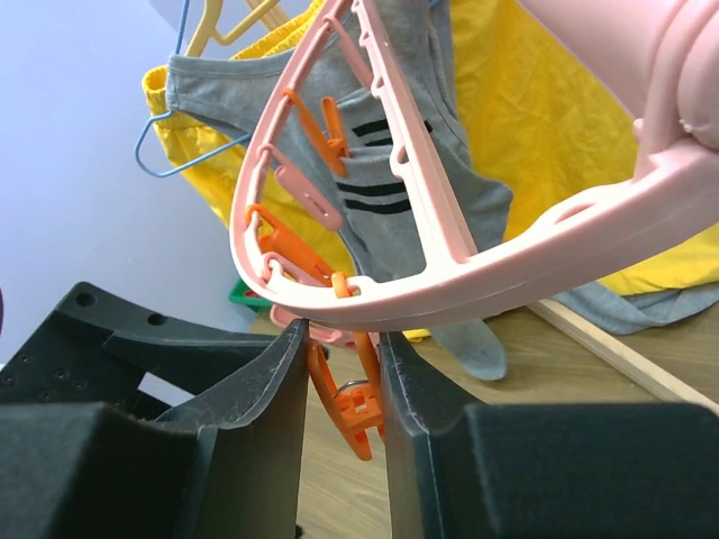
gripper to the orange clip near column 283, row 241: go left or go right?
Answer:
The answer is left.
How far in front of the end effector tip, along its axis, is the orange clip near column 283, row 241?
Answer:
Close to 6.5 centimeters.
